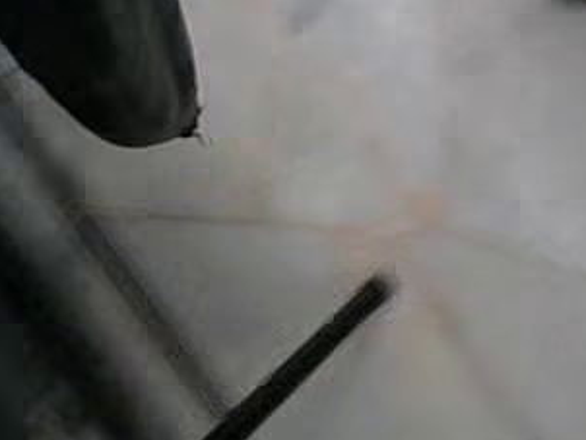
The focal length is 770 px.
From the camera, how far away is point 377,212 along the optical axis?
629 millimetres

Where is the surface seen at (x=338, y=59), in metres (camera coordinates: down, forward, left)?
(-0.127, 0.610, -0.036)

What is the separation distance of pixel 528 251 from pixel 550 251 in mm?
17

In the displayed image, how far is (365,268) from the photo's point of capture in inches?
25.24

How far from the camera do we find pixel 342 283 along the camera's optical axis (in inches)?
25.56

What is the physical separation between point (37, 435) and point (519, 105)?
0.442m

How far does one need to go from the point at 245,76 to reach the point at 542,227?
26.6 cm

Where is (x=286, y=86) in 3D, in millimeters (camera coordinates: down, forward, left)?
(-107, 623, 4)

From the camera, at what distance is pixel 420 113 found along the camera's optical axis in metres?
0.606

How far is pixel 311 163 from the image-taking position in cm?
63.2

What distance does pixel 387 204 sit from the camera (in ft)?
2.052

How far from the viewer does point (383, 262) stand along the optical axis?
2.089 feet

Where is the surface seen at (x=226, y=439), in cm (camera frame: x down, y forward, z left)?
(13.2, 48.6, 3.9)

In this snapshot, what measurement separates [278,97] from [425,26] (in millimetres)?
130

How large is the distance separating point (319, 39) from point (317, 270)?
0.616 ft

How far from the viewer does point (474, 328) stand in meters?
0.633

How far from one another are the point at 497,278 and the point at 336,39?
230 mm

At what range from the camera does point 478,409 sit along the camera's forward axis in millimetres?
655
